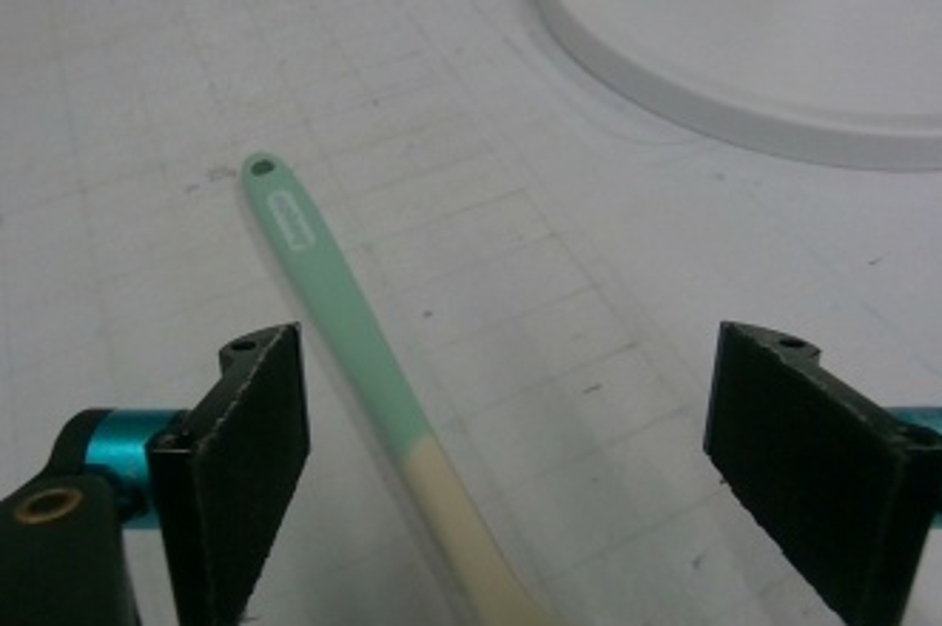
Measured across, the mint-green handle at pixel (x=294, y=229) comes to 0.014 meters.
